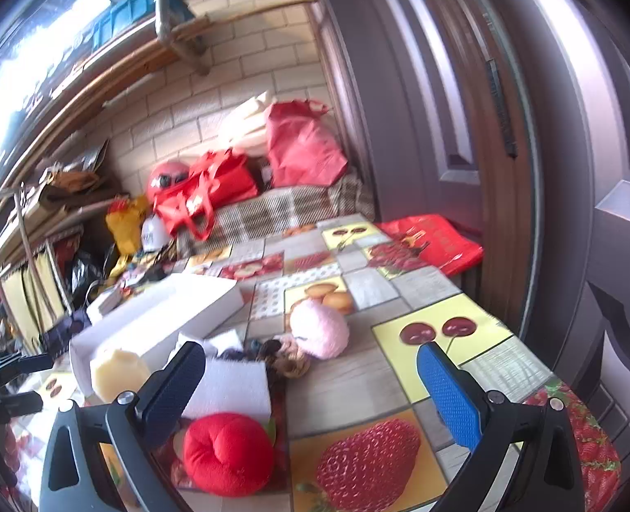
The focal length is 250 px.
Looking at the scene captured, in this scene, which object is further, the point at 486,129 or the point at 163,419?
the point at 486,129

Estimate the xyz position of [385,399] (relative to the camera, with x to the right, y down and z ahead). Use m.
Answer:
(0.059, 0.117, 0.179)

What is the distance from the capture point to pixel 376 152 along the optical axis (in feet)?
2.560

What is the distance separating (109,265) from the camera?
914mm

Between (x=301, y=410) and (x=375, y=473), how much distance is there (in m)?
0.089

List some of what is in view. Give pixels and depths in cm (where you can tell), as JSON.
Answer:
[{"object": "pink fluffy ball", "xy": [320, 334], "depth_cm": 22.7}, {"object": "red plush ball", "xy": [228, 458], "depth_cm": 11.2}, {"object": "door", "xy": [540, 156]}, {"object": "open white box", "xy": [158, 316], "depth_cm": 42.1}, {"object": "brown knotted rope", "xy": [292, 357]}, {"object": "pale yellow sponge roll", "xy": [117, 373], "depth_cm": 15.9}]

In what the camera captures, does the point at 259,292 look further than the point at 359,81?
No

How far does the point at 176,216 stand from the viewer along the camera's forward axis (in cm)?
81.9

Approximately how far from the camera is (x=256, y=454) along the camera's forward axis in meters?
0.119

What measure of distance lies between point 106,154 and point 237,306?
4.631 feet

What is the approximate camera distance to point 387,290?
0.336 metres

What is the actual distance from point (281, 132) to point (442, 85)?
20.93 inches

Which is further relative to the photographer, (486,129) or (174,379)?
(486,129)

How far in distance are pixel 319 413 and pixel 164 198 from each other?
37.45 inches

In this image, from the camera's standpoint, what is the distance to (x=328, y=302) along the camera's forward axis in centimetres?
35.2

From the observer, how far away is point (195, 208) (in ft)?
2.660

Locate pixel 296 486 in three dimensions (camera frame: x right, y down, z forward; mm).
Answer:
(-12, 159, 120)

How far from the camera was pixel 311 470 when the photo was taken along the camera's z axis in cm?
13.2
